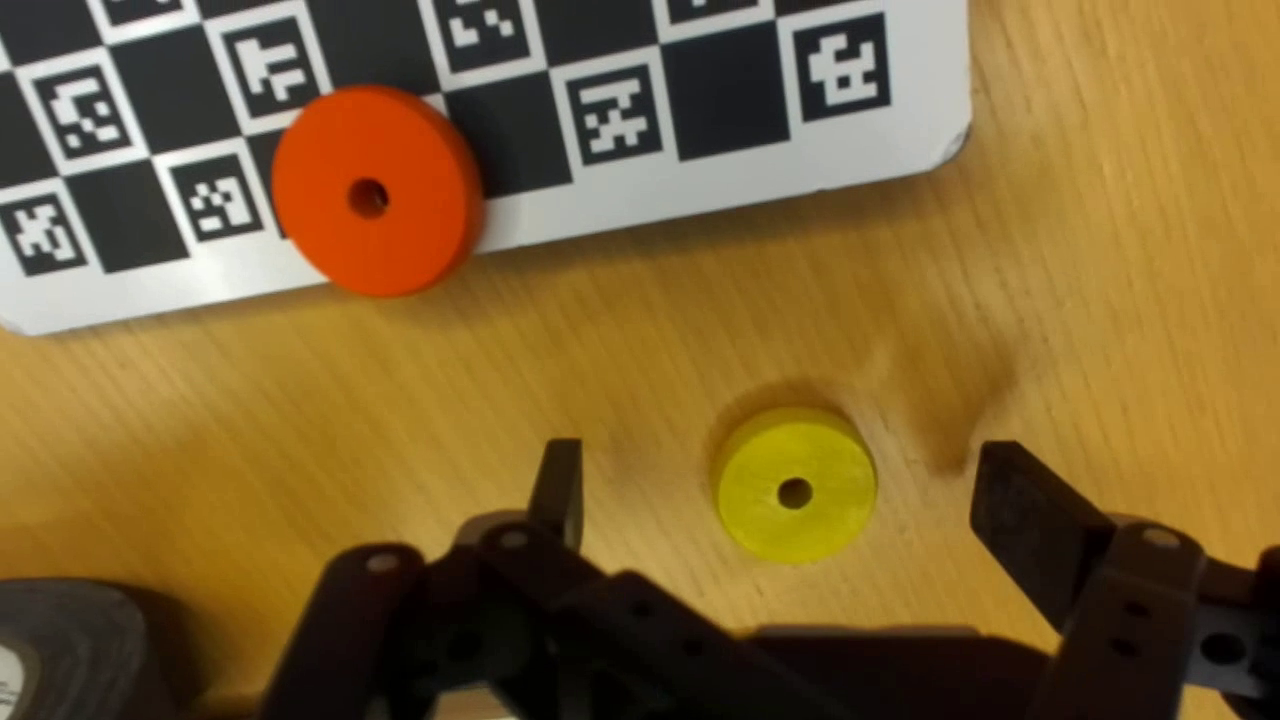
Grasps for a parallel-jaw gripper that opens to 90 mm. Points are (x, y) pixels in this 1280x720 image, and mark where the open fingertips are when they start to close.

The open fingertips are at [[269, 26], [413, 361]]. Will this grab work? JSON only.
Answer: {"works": true}

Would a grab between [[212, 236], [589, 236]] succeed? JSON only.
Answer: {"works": true}

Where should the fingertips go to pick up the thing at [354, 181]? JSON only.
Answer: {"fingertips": [[326, 23], [447, 338]]}

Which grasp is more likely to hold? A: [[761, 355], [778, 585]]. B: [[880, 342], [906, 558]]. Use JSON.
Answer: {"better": "A", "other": "slips"}

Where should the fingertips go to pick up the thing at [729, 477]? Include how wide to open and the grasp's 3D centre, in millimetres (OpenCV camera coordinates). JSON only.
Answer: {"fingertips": [[671, 511], [914, 435]], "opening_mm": 58, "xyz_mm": [34, 26, 170]}

